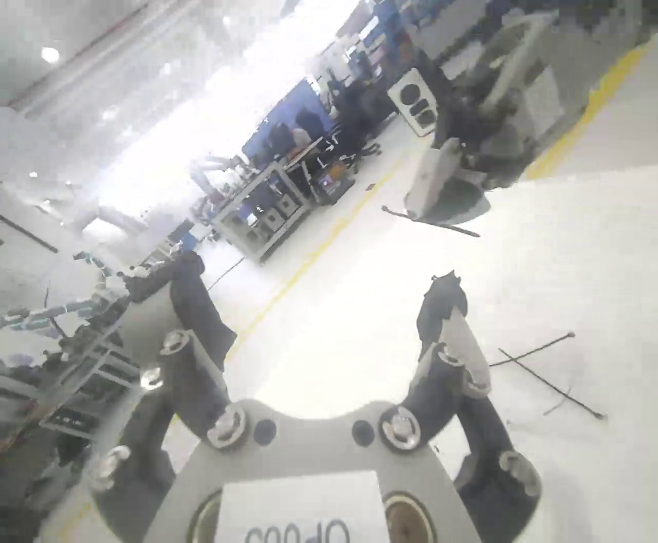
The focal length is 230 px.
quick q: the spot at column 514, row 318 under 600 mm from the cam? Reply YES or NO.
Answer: YES.
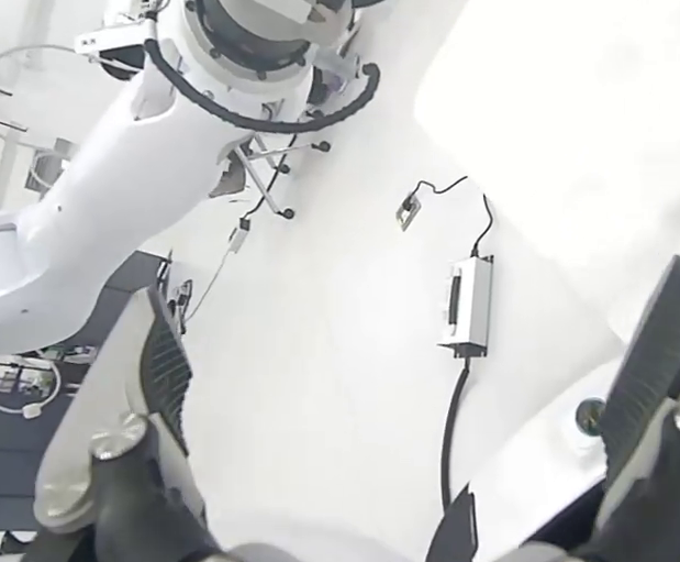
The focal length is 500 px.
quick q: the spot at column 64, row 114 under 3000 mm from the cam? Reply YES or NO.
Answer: NO.
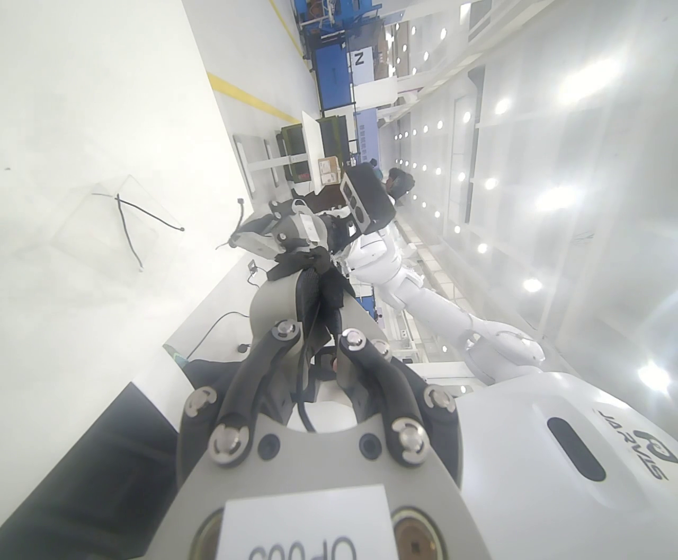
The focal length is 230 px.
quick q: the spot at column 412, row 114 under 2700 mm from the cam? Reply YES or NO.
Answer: NO.
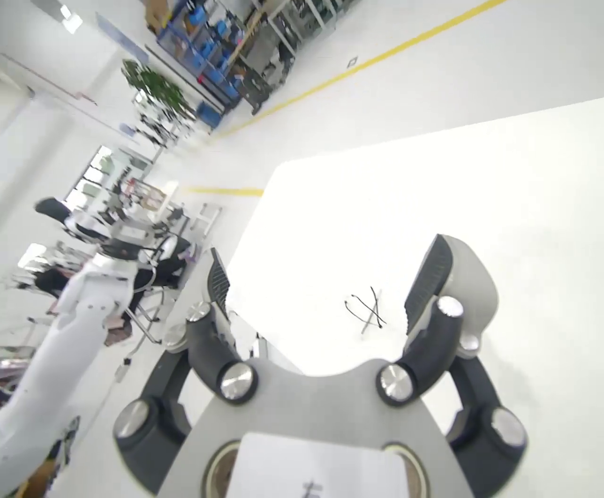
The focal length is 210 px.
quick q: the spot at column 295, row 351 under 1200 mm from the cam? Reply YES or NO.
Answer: YES.
